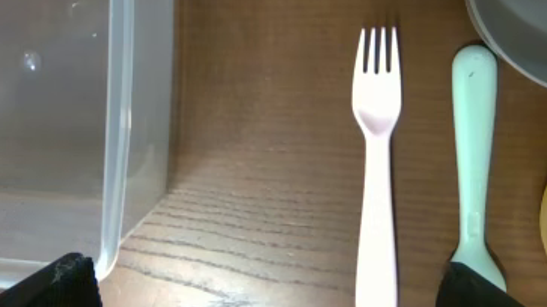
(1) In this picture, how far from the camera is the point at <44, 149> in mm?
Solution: 287
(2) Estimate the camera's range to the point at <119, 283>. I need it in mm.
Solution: 294
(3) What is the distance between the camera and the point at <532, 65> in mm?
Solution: 236
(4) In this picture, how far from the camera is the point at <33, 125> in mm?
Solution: 286
